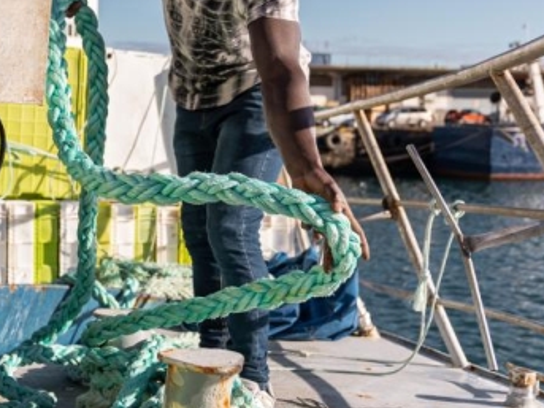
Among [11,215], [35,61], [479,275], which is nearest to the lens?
[35,61]

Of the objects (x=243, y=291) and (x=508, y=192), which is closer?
(x=243, y=291)

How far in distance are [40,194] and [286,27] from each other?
24.5ft

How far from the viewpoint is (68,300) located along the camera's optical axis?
2850 mm

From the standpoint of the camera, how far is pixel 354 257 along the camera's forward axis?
2136mm

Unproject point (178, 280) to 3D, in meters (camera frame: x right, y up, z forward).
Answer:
(-0.48, -0.38, 4.71)

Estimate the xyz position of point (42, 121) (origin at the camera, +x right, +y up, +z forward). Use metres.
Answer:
(-2.44, 0.87, 9.63)

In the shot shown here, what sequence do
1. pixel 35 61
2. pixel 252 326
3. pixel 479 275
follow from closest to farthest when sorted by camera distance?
pixel 35 61
pixel 252 326
pixel 479 275

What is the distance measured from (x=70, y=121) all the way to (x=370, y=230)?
21709 millimetres

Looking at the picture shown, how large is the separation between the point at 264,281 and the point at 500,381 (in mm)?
1606

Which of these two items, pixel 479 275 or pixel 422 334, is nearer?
pixel 422 334

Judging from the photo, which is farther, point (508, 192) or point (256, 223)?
point (508, 192)

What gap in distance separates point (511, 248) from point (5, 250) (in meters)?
15.5

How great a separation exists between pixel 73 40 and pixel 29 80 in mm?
13199

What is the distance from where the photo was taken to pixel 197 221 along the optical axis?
111 inches

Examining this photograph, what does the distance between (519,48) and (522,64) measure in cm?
11

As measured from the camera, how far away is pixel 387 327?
1296 cm

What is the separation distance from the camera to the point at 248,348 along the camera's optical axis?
2.64m

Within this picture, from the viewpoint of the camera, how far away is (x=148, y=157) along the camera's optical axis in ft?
39.5

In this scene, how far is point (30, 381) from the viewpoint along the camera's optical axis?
10.3ft

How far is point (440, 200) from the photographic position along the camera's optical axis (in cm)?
389

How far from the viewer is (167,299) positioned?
13.6 ft

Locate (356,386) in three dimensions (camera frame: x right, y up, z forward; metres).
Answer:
(0.29, -0.63, 3.36)
